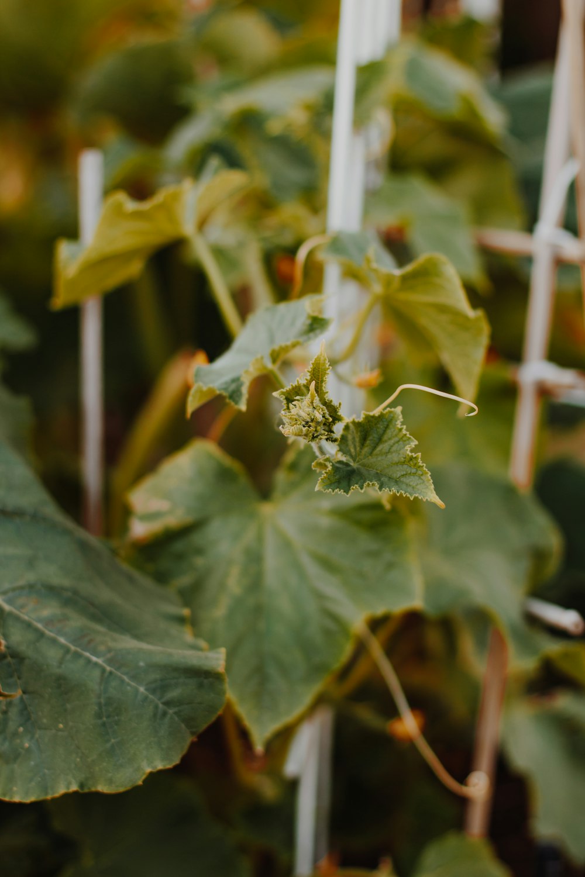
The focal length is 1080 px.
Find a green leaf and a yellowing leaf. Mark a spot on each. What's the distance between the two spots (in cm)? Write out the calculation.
Green leaf: at (269, 572), depth ≈ 50.0 cm
Yellowing leaf: at (136, 235), depth ≈ 50.4 cm
Gap in the image plane ≈ 16.9 cm
Depth gap = 50.4 − 50.0 = 0.4 cm
Straight-line distance = √(gap in the image plane² + depth gap²) = √(16.9² + 0.4²) = 16.9 cm
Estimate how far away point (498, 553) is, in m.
0.599
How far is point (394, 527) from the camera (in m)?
0.500
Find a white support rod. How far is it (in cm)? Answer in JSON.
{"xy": [526, 410], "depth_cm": 59.8}
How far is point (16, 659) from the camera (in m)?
0.425
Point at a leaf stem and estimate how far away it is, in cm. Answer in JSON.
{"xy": [412, 725], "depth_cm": 54.7}
